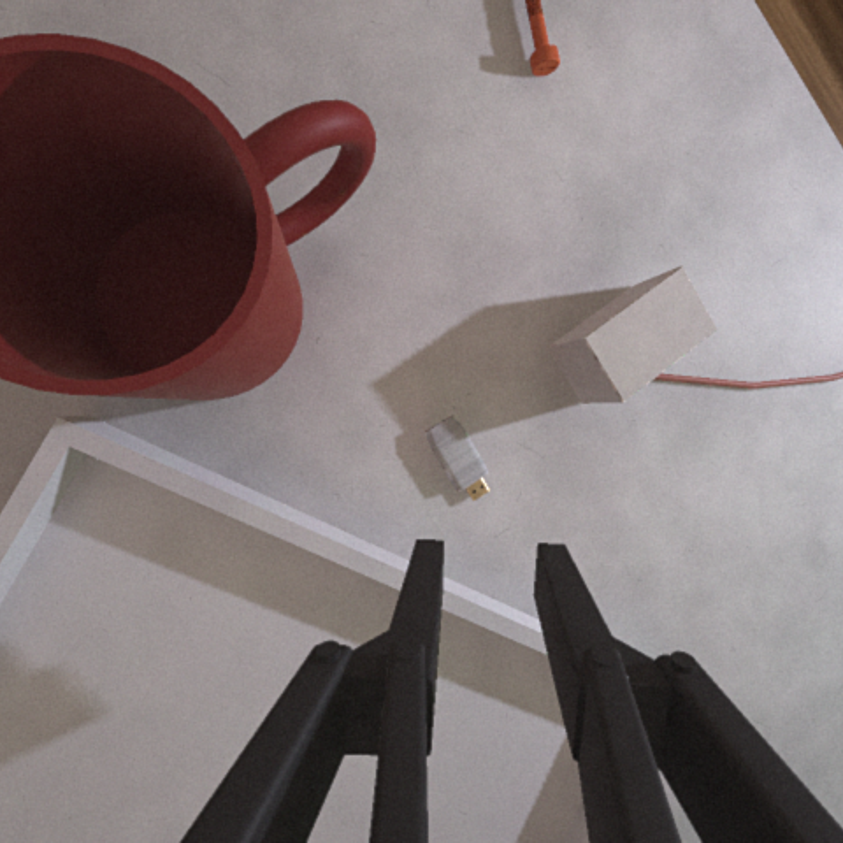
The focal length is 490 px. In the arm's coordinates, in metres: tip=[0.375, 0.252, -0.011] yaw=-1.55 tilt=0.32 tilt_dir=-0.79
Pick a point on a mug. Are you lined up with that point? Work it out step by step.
Mug: at (106, 220)
Going straight down, the gripper lands at: (450, 525)
Offset right in the image ≈ -0.117 m
Offset up in the image ≈ 0.101 m
Image right, in the arm's axes = (cos(yaw), sin(yaw)) = (cos(-1.55), sin(-1.55)) = (0.021, -1.000)
Image up, in the arm's axes = (-sin(yaw), cos(yaw)) = (1.000, 0.021)
Move = offset right × image right + offset up × image up = -0.117 × (0.021, -1.000) + 0.101 × (1.000, 0.021) = (0.099, 0.119) m
Target = tip + move = (0.375, 0.252) + (0.099, 0.119) = (0.474, 0.371) m
Length of the move = √(0.099² + 0.119²) = 0.155 m
Lined up (within 0.02 m)? 0.155 ≥ 0.02, so no
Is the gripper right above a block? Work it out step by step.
Block: at (633, 338)
Going straight down, the gripper lands at: (450, 525)
Offset right in the image ≈ 0.059 m
Offset up in the image ≈ 0.075 m
Image right, in the arm's axes = (cos(yaw), sin(yaw)) = (cos(-1.55), sin(-1.55)) = (0.021, -1.000)
Image up, in the arm's axes = (-sin(yaw), cos(yaw)) = (1.000, 0.021)
Move = offset right × image right + offset up × image up = 0.059 × (0.021, -1.000) + 0.075 × (1.000, 0.021) = (0.076, -0.057) m
Target = tip + move = (0.375, 0.252) + (0.076, -0.057) = (0.451, 0.195) m
Length of the move = √(0.076² + (-0.057)²) = 0.095 m
Lined up (within 0.02 m)? 0.095 ≥ 0.02, so no
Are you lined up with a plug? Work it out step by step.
Plug: at (459, 457)
Going straight down, the gripper lands at: (450, 525)
Offset right in the image ≈ 0.001 m
Offset up in the image ≈ 0.028 m
Image right, in the arm's axes = (cos(yaw), sin(yaw)) = (cos(-1.55), sin(-1.55)) = (0.021, -1.000)
Image up, in the arm's axes = (-sin(yaw), cos(yaw)) = (1.000, 0.021)
Move = offset right × image right + offset up × image up = 0.001 × (0.021, -1.000) + 0.028 × (1.000, 0.021) = (0.028, 0.000) m
Target = tip + move = (0.375, 0.252) + (0.028, 0.000) = (0.403, 0.252) m
Length of the move = √(0.028² + 0.000²) = 0.028 m
Lined up (within 0.02 m)? 0.028 ≥ 0.02, so no
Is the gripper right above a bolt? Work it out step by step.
Bolt: at (545, 51)
Going straight down, the gripper lands at: (450, 525)
Offset right in the image ≈ 0.029 m
Offset up in the image ≈ 0.186 m
Image right, in the arm's axes = (cos(yaw), sin(yaw)) = (cos(-1.55), sin(-1.55)) = (0.021, -1.000)
Image up, in the arm's axes = (-sin(yaw), cos(yaw)) = (1.000, 0.021)
Move = offset right × image right + offset up × image up = 0.029 × (0.021, -1.000) + 0.186 × (1.000, 0.021) = (0.187, -0.025) m
Target = tip + move = (0.375, 0.252) + (0.187, -0.025) = (0.562, 0.227) m
Length of the move = √(0.187² + (-0.025)²) = 0.189 m
Lined up (within 0.02 m)? 0.189 ≥ 0.02, so no
